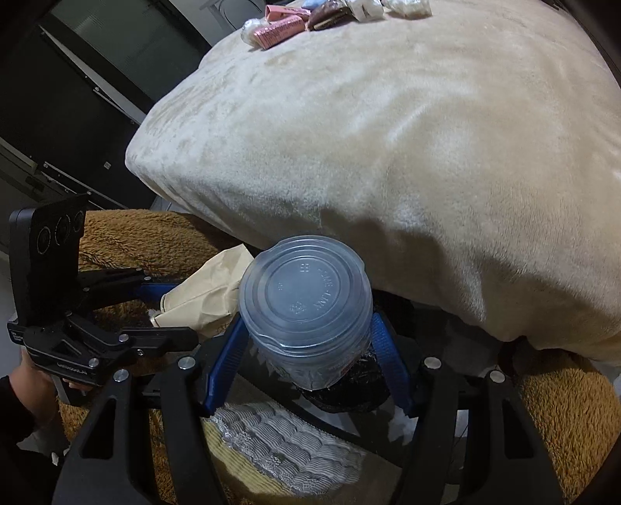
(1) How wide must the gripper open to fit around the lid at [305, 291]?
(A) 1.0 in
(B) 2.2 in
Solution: B
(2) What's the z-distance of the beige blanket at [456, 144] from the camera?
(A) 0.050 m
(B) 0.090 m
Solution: B
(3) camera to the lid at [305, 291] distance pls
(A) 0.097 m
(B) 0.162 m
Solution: A
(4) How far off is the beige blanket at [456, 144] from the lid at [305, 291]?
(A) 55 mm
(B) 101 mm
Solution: B
